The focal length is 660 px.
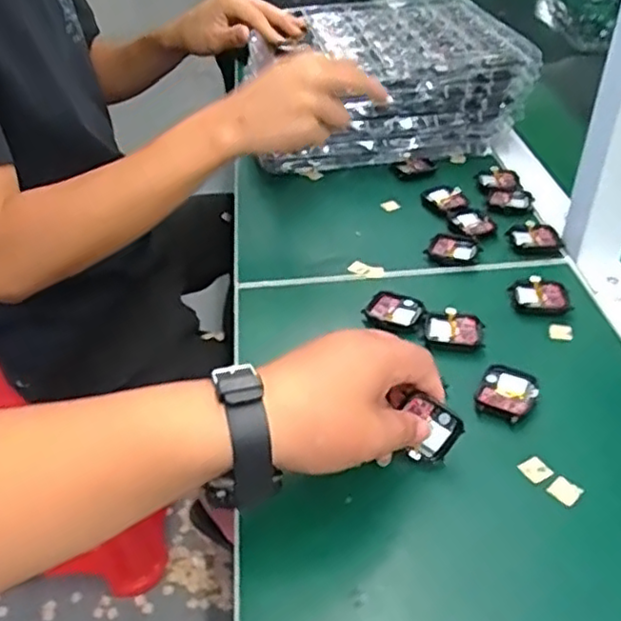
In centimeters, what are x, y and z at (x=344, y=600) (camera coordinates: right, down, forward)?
(1.8, 15.6, 36.0)

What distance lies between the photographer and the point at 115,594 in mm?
1111

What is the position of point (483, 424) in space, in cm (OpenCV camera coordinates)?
(11.7, 7.7, 45.0)

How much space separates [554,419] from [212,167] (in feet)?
1.165

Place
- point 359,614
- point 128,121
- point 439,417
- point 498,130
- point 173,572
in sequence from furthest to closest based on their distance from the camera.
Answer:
point 173,572
point 128,121
point 498,130
point 439,417
point 359,614

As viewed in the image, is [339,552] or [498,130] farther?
[498,130]

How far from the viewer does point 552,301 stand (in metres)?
0.541

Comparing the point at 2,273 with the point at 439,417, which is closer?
the point at 439,417

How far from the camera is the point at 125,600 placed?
3.620 ft

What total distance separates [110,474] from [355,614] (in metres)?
0.150

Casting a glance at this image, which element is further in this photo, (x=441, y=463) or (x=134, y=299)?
(x=134, y=299)

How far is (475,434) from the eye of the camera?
442mm

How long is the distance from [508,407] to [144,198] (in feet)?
1.163

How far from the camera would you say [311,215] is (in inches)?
26.84

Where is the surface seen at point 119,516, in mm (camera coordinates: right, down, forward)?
(-97, 105, 337)

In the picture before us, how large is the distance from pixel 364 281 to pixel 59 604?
864 millimetres

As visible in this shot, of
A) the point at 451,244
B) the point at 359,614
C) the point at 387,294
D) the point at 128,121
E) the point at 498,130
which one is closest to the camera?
the point at 359,614

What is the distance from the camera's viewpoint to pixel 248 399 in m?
0.332

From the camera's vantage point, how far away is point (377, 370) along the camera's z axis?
1.200 feet

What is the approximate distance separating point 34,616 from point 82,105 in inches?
32.20

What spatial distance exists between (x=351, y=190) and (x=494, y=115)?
0.184 metres

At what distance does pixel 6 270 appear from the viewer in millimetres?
556

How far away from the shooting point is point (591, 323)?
0.526 m
